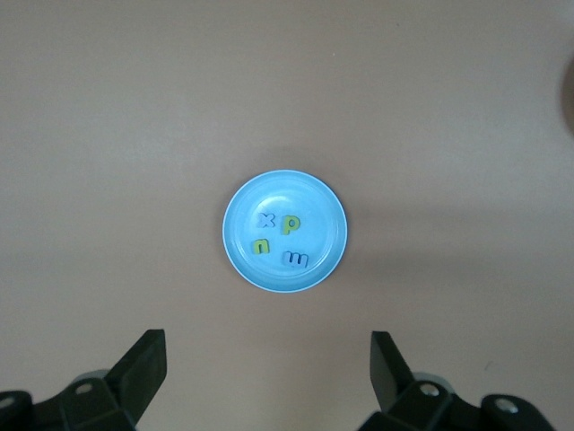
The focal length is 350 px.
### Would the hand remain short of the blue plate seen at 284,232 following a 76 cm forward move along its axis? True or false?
False

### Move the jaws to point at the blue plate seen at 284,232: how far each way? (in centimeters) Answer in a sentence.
Shift it 0.1 cm to the right and 0.5 cm up.

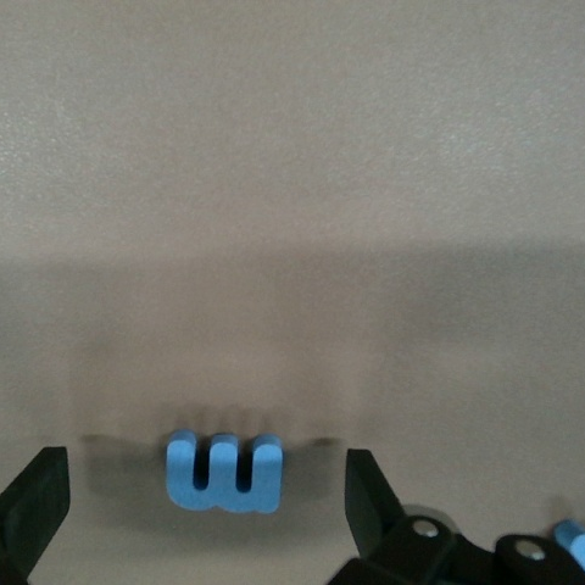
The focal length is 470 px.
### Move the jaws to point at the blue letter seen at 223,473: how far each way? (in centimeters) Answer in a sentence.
Shift it 0.6 cm to the right and 0.9 cm up.

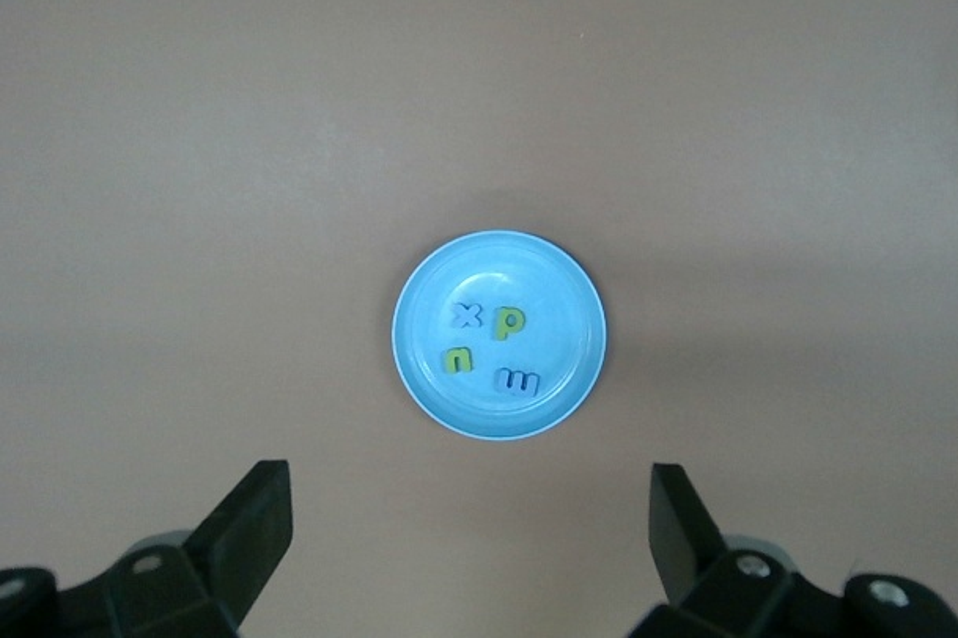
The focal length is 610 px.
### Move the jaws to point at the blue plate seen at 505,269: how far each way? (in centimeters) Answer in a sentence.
Shift it 0.7 cm to the right and 2.3 cm up.

